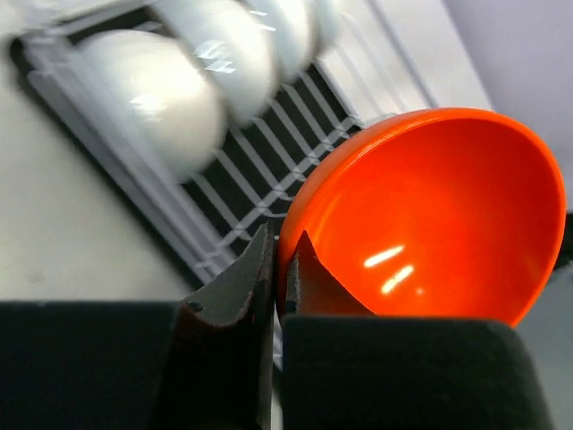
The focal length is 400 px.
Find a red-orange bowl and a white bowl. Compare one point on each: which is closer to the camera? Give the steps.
Red-orange bowl: pixel (433, 214), depth ≈ 17.5 cm
White bowl: pixel (163, 94), depth ≈ 24.9 cm
Compare the depths: 17.5 < 24.9
Answer: red-orange bowl
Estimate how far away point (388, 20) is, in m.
0.70
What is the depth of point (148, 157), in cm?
25.4
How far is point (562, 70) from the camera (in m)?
0.81
